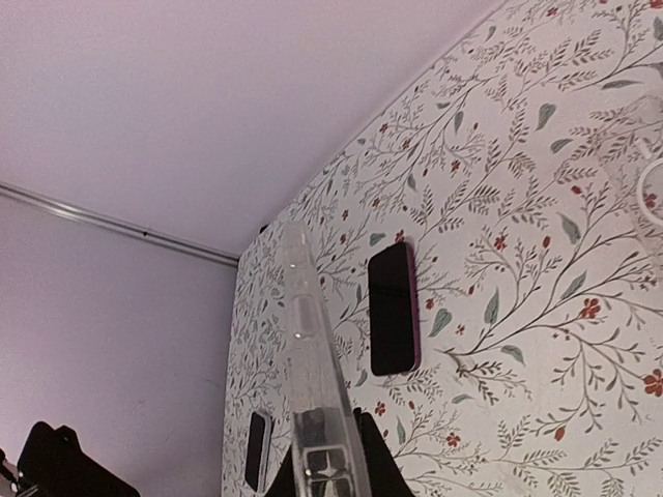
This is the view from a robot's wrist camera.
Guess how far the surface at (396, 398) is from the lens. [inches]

13.5

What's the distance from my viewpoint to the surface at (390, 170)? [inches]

18.5

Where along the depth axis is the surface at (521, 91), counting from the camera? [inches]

12.0

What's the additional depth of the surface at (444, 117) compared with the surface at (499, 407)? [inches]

6.1

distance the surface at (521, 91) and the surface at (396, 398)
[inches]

13.6

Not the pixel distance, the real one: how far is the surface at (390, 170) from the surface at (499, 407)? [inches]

13.0

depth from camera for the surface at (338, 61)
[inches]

18.8

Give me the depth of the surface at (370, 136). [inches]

21.3

